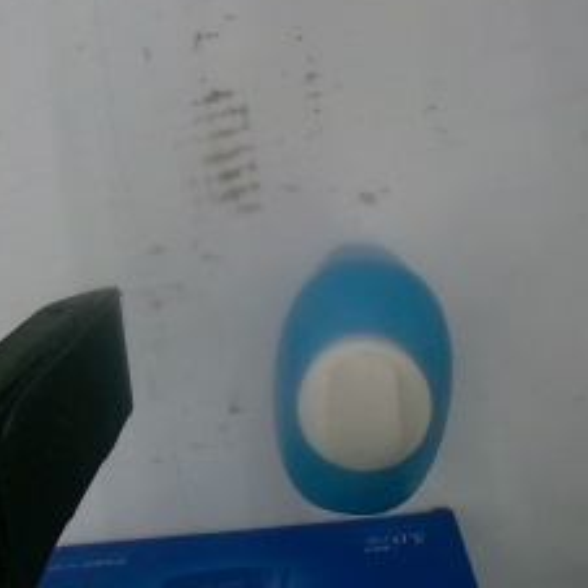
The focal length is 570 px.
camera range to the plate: Not found
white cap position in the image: (365, 401)
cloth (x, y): Not in frame
